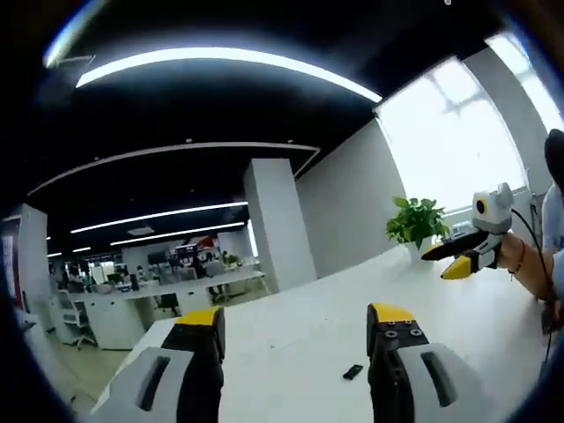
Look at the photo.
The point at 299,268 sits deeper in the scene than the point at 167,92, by 1.63 m.
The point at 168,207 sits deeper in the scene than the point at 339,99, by 1.55 m.
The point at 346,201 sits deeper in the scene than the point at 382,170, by 0.71 m.
